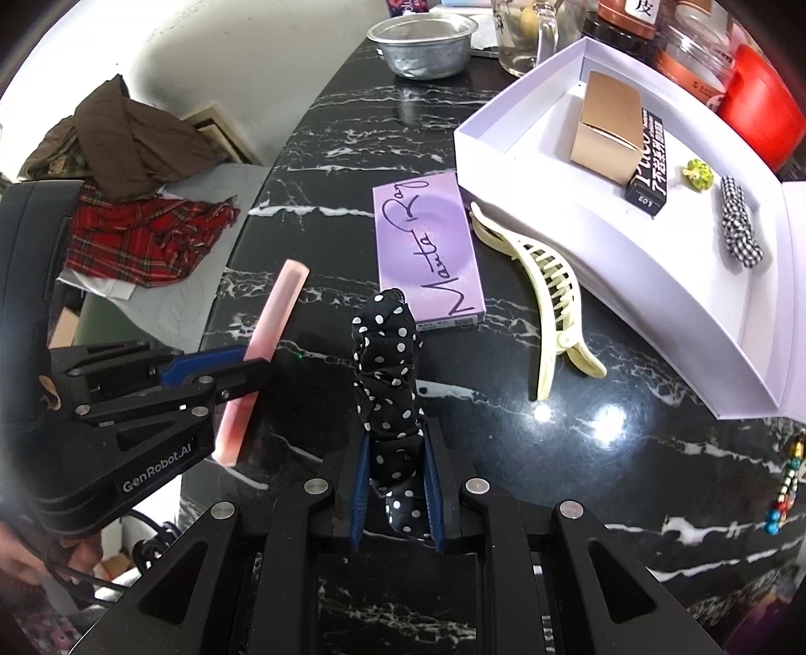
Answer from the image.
- Would the purple card near (426, 255) need a longer hook than the black polka-dot scrunchie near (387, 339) to pull it in to the camera?
- Yes.
- Rebuilding this photo as paper cutout layers, should the black polka-dot scrunchie be placed behind the purple card near (426, 255)?
- No.
